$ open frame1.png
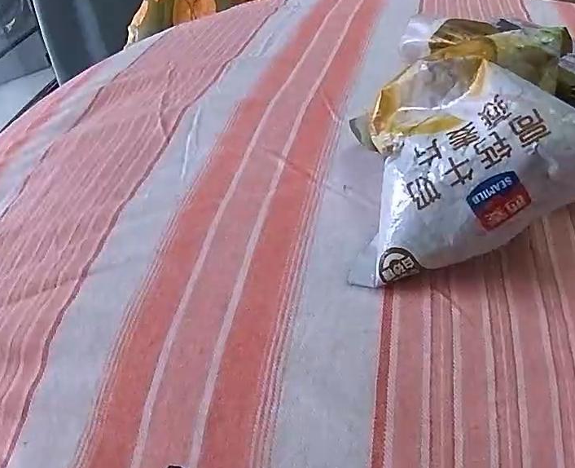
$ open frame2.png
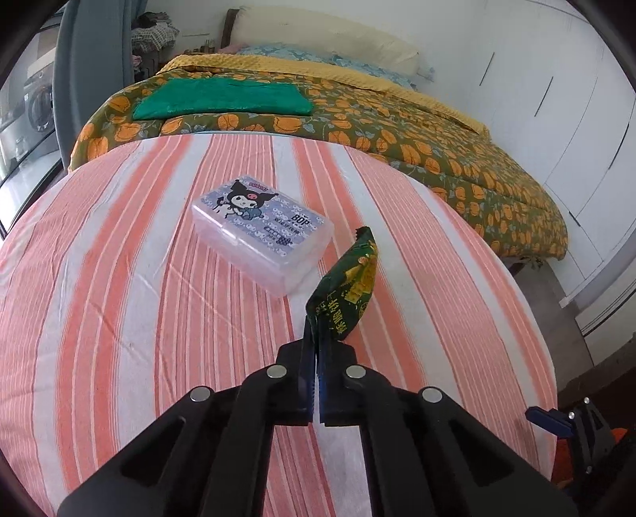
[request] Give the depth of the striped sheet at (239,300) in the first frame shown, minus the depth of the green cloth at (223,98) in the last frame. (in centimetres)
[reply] -20.4 cm
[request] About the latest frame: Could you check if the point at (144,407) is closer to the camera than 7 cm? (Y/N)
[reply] N
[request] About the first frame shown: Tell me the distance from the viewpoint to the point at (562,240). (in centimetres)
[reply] 15.0 cm
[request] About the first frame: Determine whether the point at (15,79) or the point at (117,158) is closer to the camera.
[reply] The point at (117,158)
